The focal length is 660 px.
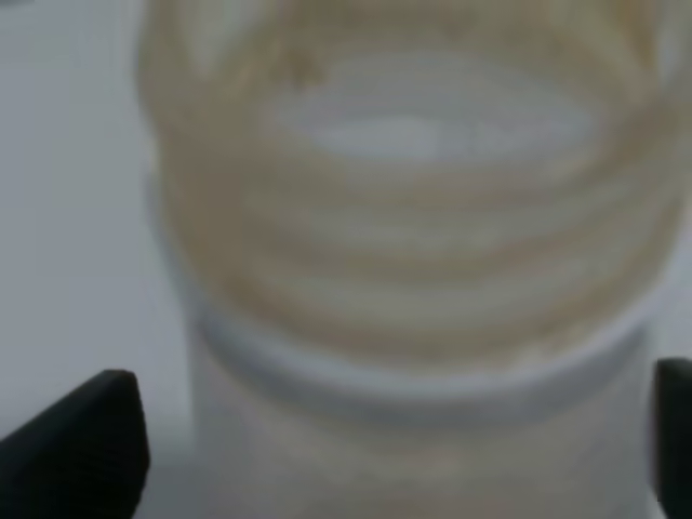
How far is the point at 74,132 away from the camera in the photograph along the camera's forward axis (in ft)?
0.79

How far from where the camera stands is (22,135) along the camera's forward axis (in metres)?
0.24

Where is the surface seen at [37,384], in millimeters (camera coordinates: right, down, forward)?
(-82, 34, 177)

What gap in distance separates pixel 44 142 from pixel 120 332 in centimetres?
9.0

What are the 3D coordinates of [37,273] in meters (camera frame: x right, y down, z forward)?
(-0.093, 0.005, 0.200)

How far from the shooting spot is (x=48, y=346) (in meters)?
0.18

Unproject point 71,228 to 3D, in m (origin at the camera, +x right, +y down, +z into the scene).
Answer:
(-0.087, -0.009, 0.211)

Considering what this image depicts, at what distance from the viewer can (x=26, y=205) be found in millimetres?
217

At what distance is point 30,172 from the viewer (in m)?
0.23

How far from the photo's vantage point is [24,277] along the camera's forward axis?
199 millimetres

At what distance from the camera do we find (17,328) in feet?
0.61

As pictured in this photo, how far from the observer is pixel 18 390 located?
0.574ft

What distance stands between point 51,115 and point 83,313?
0.09 meters

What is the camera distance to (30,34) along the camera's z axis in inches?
11.04
